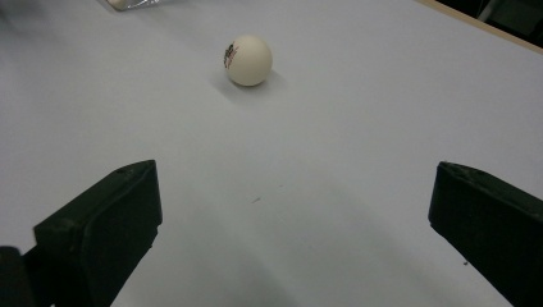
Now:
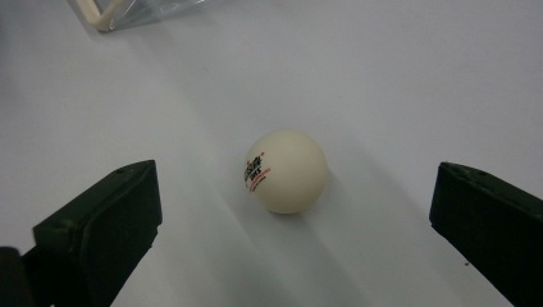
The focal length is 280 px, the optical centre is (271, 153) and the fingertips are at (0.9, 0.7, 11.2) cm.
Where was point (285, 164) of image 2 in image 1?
[248, 49]
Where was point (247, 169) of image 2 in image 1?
[226, 52]
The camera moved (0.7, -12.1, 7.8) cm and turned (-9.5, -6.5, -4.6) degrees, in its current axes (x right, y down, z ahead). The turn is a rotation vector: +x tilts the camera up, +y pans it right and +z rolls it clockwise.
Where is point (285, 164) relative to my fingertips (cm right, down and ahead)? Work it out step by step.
Match in image 1: (248, 49)
Lens distortion: small
Without the rotation = (248, 49) rotated by (9.5, 6.5, 4.6) degrees = (290, -8)
Disparity in y = -8 − 164 = -172 px
Pixels from centre = -8 − 153 = -161 px
Depth = (focal length × move down − pixels from centre × move ahead) / disparity = (280 × (-12.1) − (-161) × 7.8) / (-172) = (-3388 − (-1255.8)) / (-172) = -2132.2 / (-172) = 12.4 cm
Right of the camera = (x − centre x) × depth / focal length = (285 − 271) × 12.4 / 280 = 0.6 cm
Down from the camera = (y − centre y) × depth / focal length = (164 − 153) × 12.4 / 280 = 0.5 cm
Offset = (right, down, depth) − fingertips = (0.6, 0.5, 12.4) − (0.9, 0.7, 11.2) = (-0.3, -0.2, 1.2) cm
Would closing now pinch that exact spot? maybe
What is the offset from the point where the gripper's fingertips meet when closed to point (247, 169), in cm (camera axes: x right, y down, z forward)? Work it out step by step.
Match in image 1: (226, 52)
Lens distortion: small
Without the rotation = (226, 52) rotated by (9.5, 6.5, 4.6) degrees = (267, -5)
Disparity in y = -5 − 169 = -174 px
Pixels from centre = -5 − 153 = -158 px
Depth = (focal length × move down − pixels from centre × move ahead) / disparity = (280 × (-12.1) − (-158) × 7.8) / (-174) = (-3388 − (-1232.4)) / (-174) = -2155.6 / (-174) = 12.4 cm
Right of the camera = (x − centre x) × depth / focal length = (247 − 271) × 12.4 / 280 = -1.1 cm
Down from the camera = (y − centre y) × depth / focal length = (169 − 153) × 12.4 / 280 = 0.7 cm
Offset = (right, down, depth) − fingertips = (-1.1, 0.7, 12.4) − (0.9, 0.7, 11.2) = (-2.0, 0.0, 1.2) cm
Would closing now pinch that exact spot? maybe
